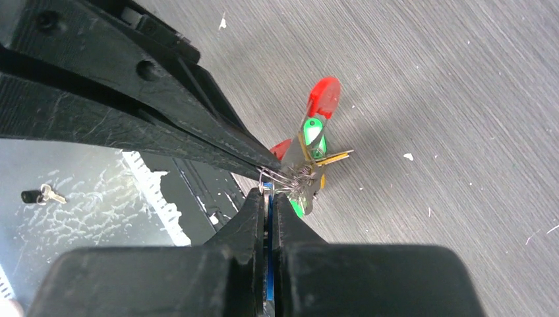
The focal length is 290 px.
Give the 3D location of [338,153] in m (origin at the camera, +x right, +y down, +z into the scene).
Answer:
(0.073, -0.010, 0.332)

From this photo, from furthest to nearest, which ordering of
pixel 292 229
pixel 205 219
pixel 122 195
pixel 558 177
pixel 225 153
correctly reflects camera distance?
pixel 122 195
pixel 205 219
pixel 558 177
pixel 225 153
pixel 292 229

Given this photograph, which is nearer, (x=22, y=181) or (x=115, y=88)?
(x=115, y=88)

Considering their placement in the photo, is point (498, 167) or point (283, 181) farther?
point (498, 167)

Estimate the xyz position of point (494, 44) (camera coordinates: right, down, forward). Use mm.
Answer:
(222, -119, 287)

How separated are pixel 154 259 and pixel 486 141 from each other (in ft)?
1.152

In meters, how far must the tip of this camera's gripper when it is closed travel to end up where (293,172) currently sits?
0.025

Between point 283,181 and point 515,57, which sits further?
point 515,57

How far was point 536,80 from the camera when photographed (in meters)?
0.279

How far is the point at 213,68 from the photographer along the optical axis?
37.1 cm

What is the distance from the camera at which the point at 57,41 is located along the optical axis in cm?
9.0

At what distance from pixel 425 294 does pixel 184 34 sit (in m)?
0.418

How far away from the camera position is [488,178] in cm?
29.5

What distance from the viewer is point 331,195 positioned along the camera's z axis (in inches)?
13.38

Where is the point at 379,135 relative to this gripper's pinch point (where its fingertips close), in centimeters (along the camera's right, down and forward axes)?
(12.0, -4.8, 17.2)

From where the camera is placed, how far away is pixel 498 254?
0.297m

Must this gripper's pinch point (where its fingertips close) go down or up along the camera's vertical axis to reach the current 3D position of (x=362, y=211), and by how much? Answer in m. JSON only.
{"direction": "down", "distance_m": 0.039}

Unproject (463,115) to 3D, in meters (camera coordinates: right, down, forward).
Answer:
(0.197, -0.049, 0.298)

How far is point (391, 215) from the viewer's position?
32.3 cm

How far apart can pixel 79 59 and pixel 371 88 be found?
0.289 m

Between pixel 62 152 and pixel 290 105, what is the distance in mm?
370

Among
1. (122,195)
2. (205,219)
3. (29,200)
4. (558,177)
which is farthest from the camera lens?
(29,200)

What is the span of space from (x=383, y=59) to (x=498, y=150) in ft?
0.495

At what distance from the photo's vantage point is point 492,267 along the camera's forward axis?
0.299 meters

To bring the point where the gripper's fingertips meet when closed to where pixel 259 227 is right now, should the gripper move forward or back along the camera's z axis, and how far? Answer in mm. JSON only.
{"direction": "back", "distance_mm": 56}

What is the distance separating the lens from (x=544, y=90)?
27.8 centimetres

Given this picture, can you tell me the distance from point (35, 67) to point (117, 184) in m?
0.363
